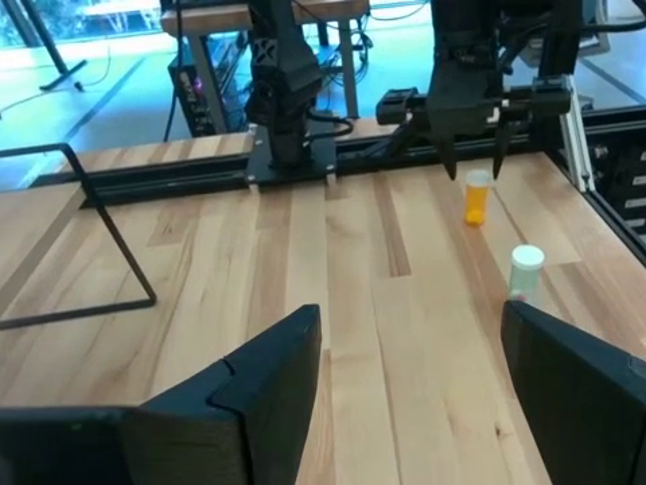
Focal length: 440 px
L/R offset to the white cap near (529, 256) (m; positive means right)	0.126
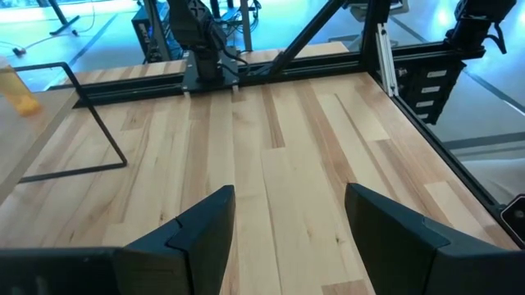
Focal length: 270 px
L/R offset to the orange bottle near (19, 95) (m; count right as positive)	-0.282
